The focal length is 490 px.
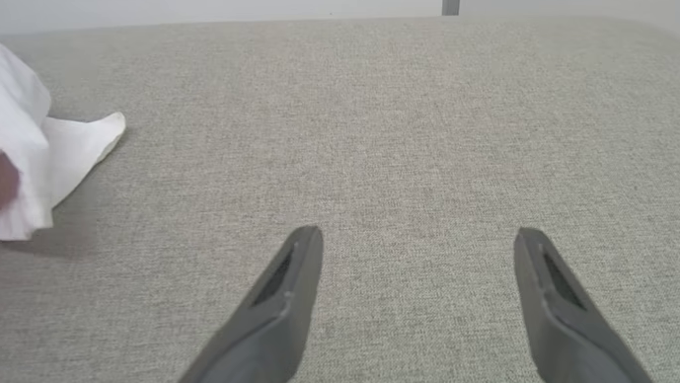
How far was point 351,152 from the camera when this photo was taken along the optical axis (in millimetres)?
255

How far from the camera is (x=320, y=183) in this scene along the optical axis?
0.783 ft

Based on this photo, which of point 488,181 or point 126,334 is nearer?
point 126,334

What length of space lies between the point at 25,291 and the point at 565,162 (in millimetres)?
247

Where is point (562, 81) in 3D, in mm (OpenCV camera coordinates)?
(150, -74, 308)

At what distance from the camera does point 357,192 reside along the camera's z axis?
233 mm

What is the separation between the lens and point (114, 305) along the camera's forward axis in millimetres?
198

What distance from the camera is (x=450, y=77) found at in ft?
1.03

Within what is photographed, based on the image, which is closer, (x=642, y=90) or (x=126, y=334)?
(x=126, y=334)

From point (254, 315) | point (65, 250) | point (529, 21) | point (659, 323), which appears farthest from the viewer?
point (529, 21)

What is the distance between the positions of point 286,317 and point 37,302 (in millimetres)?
157

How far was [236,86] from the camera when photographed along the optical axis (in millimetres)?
312

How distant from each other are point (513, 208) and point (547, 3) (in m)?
0.55

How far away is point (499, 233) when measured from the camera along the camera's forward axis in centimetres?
20.9

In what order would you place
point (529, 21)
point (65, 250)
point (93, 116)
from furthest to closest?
point (529, 21)
point (93, 116)
point (65, 250)

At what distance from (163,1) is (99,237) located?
510mm

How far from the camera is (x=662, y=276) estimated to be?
0.19 meters

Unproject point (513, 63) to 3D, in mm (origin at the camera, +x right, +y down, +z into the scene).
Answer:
(123, -90, 326)

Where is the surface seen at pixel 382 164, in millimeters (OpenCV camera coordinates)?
(22, -14, 246)

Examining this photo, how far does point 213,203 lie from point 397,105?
0.12 m

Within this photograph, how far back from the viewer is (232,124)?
11.01 inches

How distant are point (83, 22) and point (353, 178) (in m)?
0.58

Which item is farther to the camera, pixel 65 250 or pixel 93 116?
pixel 93 116
